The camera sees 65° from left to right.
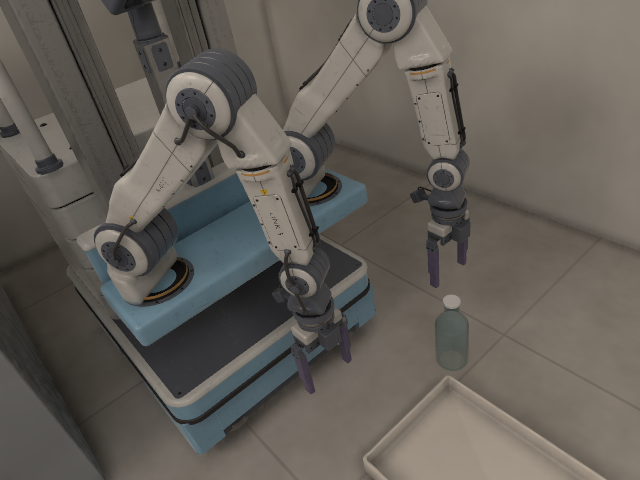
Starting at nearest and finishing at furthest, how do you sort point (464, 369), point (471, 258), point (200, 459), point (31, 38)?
1. point (31, 38)
2. point (200, 459)
3. point (464, 369)
4. point (471, 258)

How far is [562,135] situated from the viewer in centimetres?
141.3

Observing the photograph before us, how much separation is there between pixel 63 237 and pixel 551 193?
1.35 meters

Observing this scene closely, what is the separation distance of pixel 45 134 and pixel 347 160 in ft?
4.02

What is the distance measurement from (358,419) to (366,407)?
0.04 m

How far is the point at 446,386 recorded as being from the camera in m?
1.14

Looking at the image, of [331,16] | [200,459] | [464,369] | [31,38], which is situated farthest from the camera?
[331,16]

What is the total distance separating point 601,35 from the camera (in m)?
1.21

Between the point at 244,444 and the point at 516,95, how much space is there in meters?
1.20

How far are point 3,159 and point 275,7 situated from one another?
3.926 ft

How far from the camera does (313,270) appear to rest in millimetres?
738

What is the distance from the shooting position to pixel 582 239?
4.881 feet

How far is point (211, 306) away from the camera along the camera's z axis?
1.18 meters

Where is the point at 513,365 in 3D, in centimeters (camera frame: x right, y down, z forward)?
(45.5, 29.5, 117.9)

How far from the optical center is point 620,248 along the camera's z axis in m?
1.43

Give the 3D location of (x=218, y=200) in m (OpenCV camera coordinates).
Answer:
(-0.211, -0.082, 1.043)

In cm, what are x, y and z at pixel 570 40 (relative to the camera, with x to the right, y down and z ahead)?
(63.3, -50.4, 126.8)

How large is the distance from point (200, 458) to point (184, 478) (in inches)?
2.01

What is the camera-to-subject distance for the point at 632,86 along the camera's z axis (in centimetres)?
121.3

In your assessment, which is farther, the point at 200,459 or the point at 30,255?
the point at 30,255

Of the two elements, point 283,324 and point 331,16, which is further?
point 331,16

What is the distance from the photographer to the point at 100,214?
106.1 cm

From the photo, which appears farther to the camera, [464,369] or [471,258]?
[471,258]
